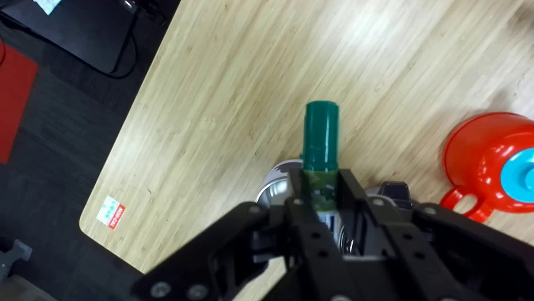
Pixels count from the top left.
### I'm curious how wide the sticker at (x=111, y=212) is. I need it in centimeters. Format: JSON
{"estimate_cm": 3.7}

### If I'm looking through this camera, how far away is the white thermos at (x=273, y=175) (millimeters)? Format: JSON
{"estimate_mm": 357}

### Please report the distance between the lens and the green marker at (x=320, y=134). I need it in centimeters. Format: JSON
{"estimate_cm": 15.7}

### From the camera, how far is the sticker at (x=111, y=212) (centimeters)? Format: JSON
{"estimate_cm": 50.3}

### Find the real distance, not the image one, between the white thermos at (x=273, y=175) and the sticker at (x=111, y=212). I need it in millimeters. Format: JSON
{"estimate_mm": 309}

